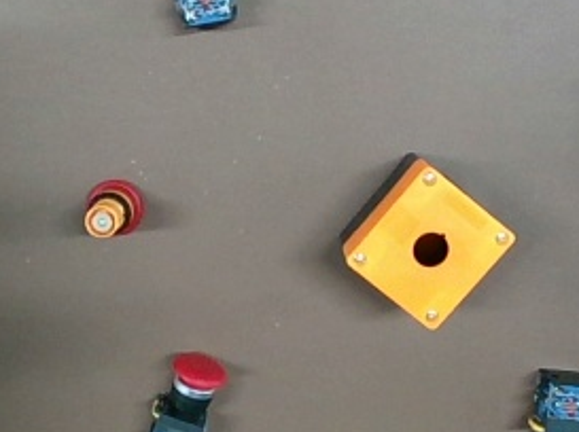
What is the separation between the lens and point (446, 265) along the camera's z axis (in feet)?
1.63

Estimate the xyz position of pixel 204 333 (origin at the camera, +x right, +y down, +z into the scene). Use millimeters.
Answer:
(-59, 81, 570)

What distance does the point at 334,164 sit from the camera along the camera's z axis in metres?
0.55

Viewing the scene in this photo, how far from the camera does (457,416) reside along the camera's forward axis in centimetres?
58.7

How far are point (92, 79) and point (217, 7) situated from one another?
9.9cm

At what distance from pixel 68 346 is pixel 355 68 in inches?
10.75

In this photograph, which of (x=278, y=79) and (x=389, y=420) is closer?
(x=278, y=79)

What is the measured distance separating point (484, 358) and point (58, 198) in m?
0.31

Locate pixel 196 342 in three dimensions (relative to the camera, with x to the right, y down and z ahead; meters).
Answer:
(-0.065, 0.087, 0.571)

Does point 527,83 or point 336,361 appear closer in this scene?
point 527,83

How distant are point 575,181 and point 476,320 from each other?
11.5 centimetres

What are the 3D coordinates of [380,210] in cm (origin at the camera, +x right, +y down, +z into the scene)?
(5.5, -0.4, 50.1)

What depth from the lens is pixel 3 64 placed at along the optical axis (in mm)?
527

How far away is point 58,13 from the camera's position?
521mm

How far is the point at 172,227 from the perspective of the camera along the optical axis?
1.814 feet

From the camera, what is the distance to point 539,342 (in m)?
0.58

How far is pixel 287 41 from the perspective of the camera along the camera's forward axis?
52.8 centimetres

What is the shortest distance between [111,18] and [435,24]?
0.21 m

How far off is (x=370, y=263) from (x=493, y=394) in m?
0.16

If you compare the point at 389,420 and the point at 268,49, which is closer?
the point at 268,49

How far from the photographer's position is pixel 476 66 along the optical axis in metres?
0.53
